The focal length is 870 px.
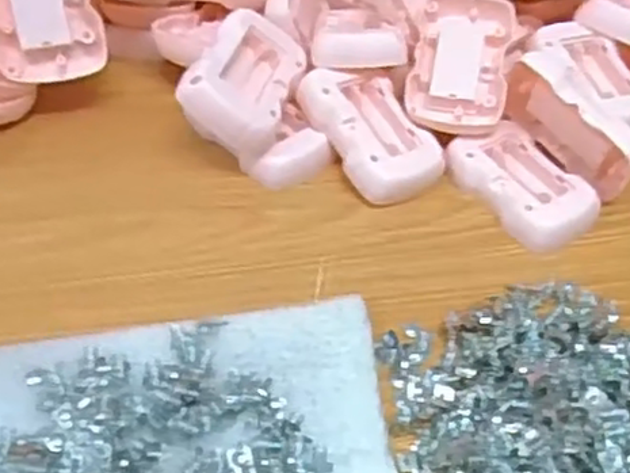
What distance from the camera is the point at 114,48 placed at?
54.5 centimetres

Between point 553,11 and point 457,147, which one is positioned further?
point 553,11

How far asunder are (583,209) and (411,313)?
0.118 metres

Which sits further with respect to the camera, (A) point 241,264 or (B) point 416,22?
(B) point 416,22

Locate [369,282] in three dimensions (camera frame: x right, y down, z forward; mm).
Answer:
(27, 23, 432)

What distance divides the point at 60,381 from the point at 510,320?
0.199 metres

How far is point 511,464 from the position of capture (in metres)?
0.346

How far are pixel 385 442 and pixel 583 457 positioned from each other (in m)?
0.082

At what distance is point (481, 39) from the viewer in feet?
1.629

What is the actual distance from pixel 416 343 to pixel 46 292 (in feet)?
0.584

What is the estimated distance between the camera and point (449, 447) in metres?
0.359

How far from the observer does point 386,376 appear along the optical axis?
0.390 meters

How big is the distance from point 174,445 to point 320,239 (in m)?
0.141

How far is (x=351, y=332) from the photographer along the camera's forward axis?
1.314ft

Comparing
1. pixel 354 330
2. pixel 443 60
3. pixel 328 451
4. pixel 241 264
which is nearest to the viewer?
pixel 328 451

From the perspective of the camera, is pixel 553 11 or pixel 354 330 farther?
pixel 553 11

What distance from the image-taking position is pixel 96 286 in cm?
43.8

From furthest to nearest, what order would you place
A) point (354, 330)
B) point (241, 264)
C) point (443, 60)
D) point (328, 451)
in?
point (443, 60) → point (241, 264) → point (354, 330) → point (328, 451)

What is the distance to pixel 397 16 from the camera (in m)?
0.515

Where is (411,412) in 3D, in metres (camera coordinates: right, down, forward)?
(0.041, 0.076, 0.374)

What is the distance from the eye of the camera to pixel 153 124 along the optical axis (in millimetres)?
512

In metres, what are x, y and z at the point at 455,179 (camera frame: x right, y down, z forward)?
(0.078, -0.032, 0.481)

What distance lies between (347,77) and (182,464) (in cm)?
23.6
